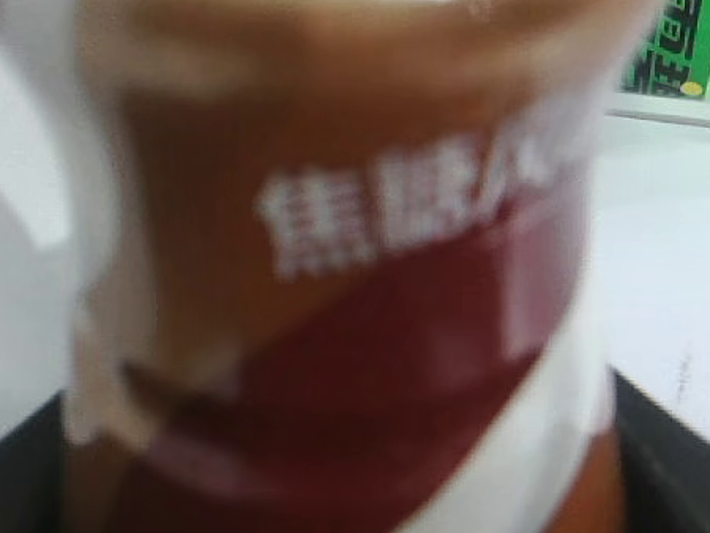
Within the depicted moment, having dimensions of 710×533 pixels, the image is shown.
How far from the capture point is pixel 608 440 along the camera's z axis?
0.090 m

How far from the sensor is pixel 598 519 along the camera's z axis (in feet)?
0.303

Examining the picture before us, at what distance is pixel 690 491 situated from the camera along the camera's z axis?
7.7 cm

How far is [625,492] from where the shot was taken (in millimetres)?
84

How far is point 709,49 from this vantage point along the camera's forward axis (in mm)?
215

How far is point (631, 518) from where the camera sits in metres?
0.083
